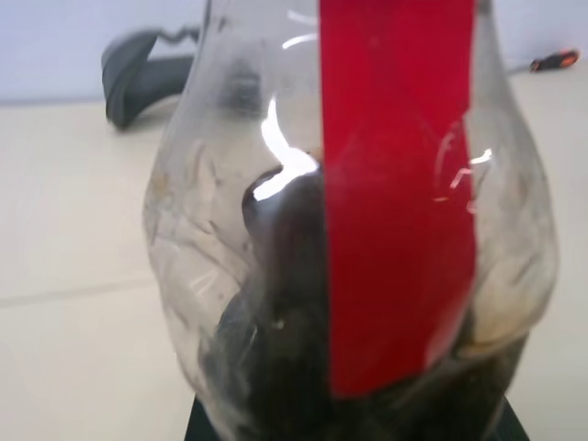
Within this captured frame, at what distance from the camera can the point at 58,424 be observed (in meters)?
0.140

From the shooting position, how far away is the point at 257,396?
0.075m

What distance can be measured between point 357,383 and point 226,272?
0.061 metres

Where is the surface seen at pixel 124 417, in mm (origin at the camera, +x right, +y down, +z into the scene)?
(-69, 79, 143)

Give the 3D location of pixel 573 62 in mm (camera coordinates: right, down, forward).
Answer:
(441, -253, 566)

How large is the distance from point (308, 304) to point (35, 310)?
0.546 ft

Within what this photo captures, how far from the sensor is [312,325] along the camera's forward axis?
9.5 cm

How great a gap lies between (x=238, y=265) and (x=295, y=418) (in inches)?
2.41

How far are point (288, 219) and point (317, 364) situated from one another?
0.180 ft

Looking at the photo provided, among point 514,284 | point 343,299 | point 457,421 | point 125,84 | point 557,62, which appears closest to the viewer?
point 457,421

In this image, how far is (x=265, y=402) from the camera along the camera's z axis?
0.073 meters

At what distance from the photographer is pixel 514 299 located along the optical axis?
15.2 centimetres

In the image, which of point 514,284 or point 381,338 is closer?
point 381,338

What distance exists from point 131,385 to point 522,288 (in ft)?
0.579

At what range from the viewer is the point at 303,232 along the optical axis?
0.122 metres

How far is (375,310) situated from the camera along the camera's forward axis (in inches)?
4.19

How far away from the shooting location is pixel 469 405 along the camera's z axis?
7.4 centimetres

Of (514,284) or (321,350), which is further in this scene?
(514,284)

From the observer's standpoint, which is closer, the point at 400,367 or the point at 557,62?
the point at 400,367

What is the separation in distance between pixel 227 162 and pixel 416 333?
0.405ft

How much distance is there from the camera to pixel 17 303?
7.52 inches

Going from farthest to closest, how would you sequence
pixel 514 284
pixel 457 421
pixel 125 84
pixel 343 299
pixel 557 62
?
pixel 557 62 → pixel 125 84 → pixel 514 284 → pixel 343 299 → pixel 457 421

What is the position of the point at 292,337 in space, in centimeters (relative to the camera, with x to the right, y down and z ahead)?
(-0.1, 2.9, 8.9)
